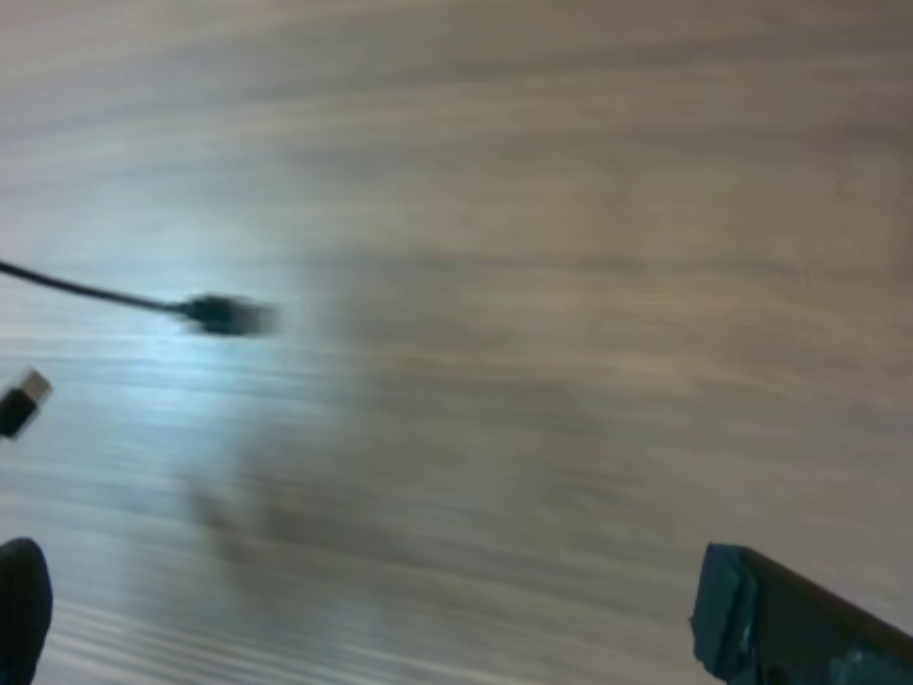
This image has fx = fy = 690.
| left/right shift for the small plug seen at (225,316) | Left 85 mm |
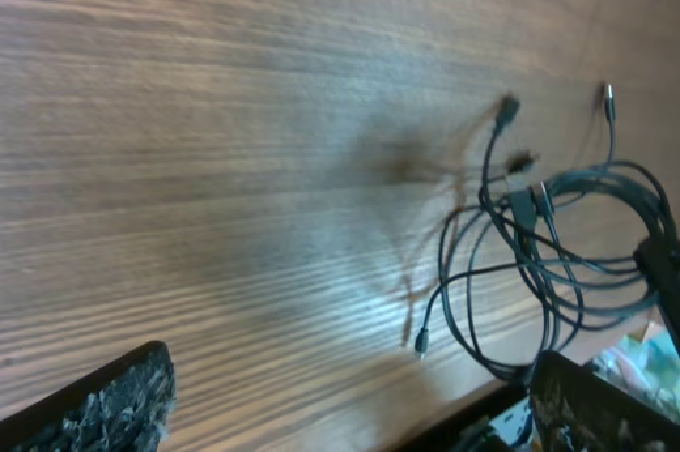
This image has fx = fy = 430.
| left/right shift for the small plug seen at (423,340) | Right 56 mm |
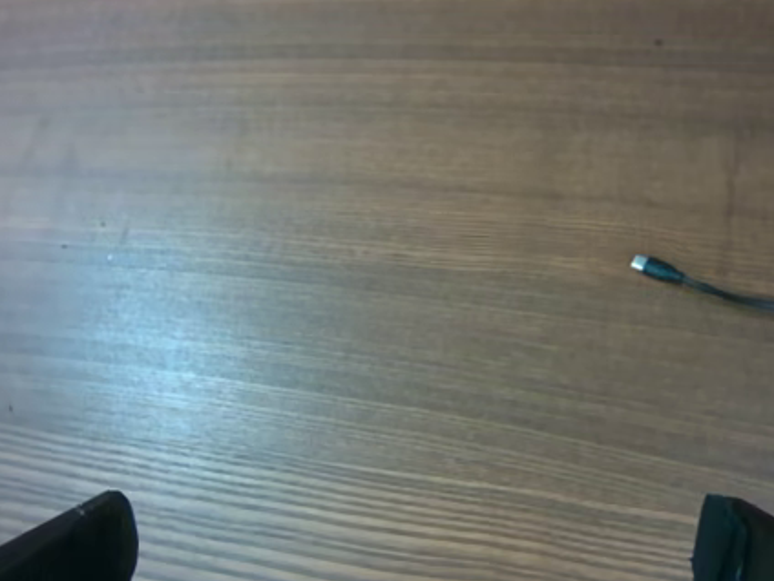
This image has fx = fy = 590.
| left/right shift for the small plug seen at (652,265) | Right 125 mm |
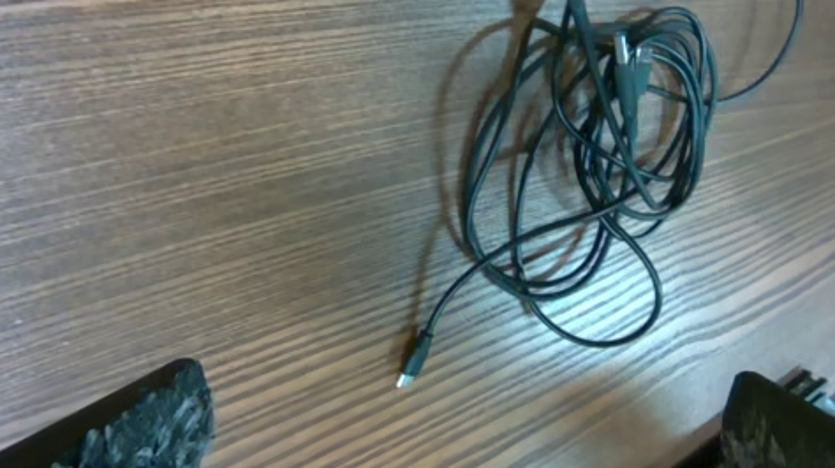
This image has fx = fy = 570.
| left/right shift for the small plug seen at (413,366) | Left 28 mm |
